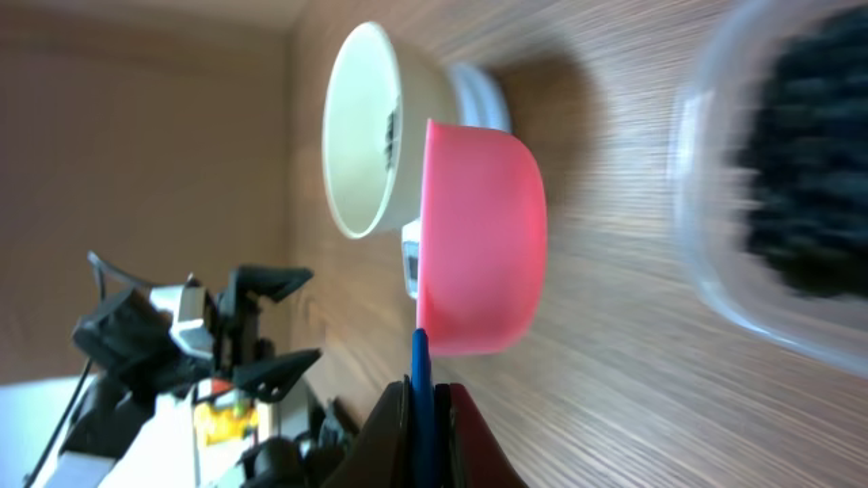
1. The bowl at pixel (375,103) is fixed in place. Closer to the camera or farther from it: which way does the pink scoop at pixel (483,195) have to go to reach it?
farther
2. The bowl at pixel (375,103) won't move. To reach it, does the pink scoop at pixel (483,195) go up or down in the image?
up
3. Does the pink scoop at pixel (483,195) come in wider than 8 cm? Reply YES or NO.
NO
